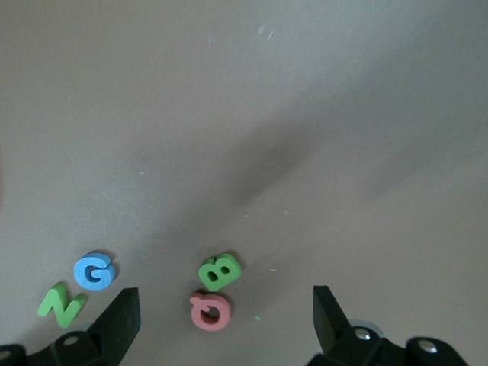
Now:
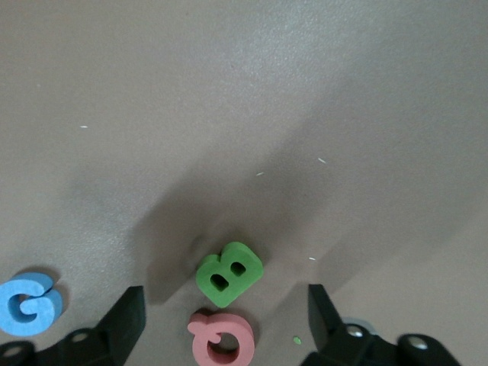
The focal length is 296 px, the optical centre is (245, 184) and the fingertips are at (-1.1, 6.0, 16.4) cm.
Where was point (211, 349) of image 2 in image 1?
[202, 314]
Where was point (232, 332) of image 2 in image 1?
[217, 306]
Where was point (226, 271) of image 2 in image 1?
[217, 270]
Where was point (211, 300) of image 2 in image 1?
[206, 286]
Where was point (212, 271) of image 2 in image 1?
[208, 269]
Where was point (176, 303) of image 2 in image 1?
[184, 284]
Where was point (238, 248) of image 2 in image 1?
[227, 258]
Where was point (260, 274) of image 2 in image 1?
[239, 275]
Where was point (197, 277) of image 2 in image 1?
[199, 271]
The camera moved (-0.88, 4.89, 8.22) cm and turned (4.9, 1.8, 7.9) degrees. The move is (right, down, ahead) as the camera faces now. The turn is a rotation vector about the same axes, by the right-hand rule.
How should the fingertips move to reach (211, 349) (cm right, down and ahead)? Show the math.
Same point in image 1: (202, 314)
Lens distortion: small
Corrected for the turn = (202, 314) rotated by (-4.9, -1.8, -7.9) degrees = (211, 352)
Shift in y = 352 − 349 = 3 px, too small to triangulate
Estimated depth ≈ 16.1 cm
Right of the camera = (x − centre x) × depth ÷ focal length = (211 − 245) × 16.1 ÷ 296 = -1.8 cm
Down from the camera = (y − centre y) × depth ÷ focal length = (349 − 184) × 16.1 ÷ 296 = 9.0 cm
From the fingertips = (right, down, depth) − fingertips = (-1.8, 9.0, 16.1) − (-1.1, 6.0, 16.4) = (-0.7, 3.0, -0.3) cm
Between the fingers? no
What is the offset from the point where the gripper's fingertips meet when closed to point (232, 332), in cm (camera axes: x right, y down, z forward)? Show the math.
Same point in image 1: (217, 306)
Lens distortion: small
Corrected for the turn = (217, 306) rotated by (-4.9, -1.8, -7.9) degrees = (226, 341)
Shift in y = 341 − 332 = 9 px, too small to triangulate
Estimated depth ≈ 15.3 cm
Right of the camera = (x − centre x) × depth ÷ focal length = (232 − 245) × 15.3 ÷ 296 = -0.7 cm
Down from the camera = (y − centre y) × depth ÷ focal length = (332 − 184) × 15.3 ÷ 296 = 7.7 cm
From the fingertips = (right, down, depth) − fingertips = (-0.7, 7.7, 15.3) − (-1.1, 6.0, 16.4) = (0.4, 1.7, -1.1) cm
Between the fingers? maybe
